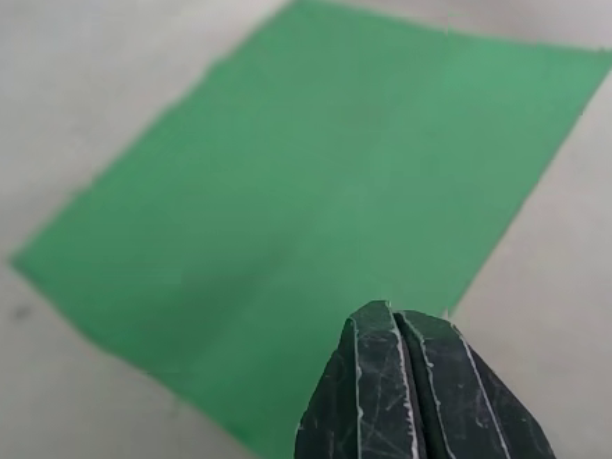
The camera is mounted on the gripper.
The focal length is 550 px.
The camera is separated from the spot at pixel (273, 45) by 175 mm.
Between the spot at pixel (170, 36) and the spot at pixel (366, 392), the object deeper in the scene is the spot at pixel (170, 36).
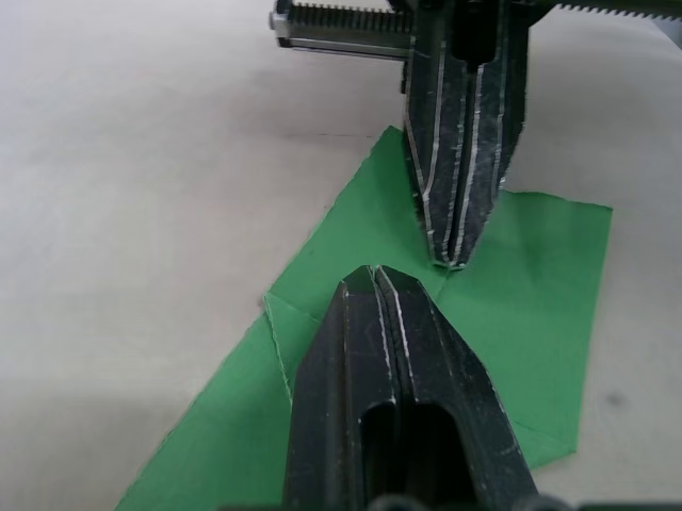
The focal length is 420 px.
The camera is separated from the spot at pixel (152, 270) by 107 mm.
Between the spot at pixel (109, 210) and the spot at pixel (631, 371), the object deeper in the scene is the spot at pixel (109, 210).
